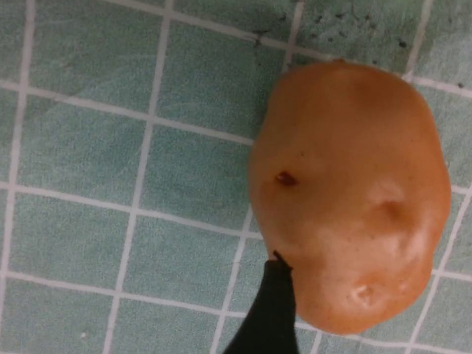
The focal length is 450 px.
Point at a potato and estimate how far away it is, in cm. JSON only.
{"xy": [349, 195], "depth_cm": 13.0}
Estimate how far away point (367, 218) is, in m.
0.130
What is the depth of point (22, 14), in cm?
16.2
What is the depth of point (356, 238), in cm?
12.9
